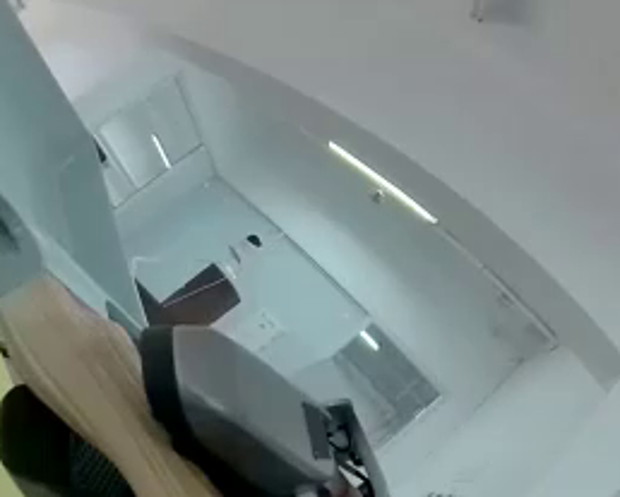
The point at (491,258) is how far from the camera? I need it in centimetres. 159.8 centimetres.
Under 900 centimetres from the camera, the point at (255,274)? yes
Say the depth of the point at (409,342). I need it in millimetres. Its depth is about 3333 millimetres.
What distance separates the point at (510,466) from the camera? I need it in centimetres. 132.3 centimetres from the camera.
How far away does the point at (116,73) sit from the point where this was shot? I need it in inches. Close to 118.9 inches.
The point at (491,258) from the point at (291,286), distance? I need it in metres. Around 2.314 metres, point to point.
